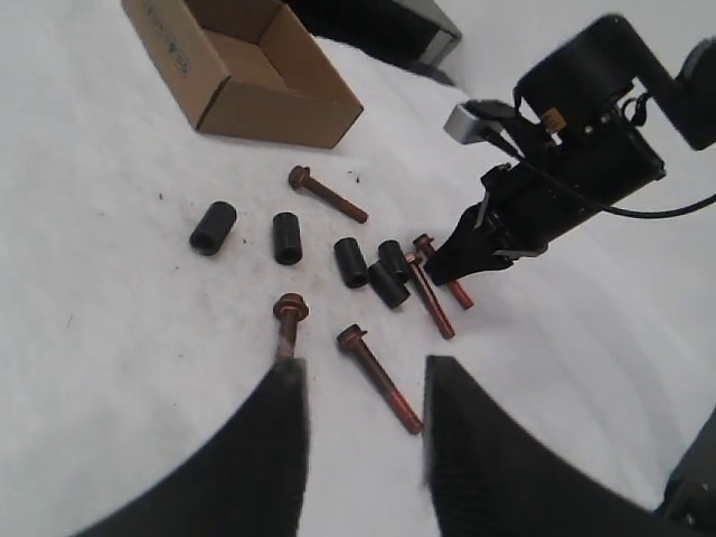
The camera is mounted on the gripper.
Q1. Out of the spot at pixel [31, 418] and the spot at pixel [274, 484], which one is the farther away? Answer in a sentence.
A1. I'd go with the spot at pixel [31, 418].

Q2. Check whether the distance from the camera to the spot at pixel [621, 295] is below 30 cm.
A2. nope

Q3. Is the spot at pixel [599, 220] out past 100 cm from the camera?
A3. nope

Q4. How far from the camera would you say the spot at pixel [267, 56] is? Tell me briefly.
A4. About 53.9 cm.

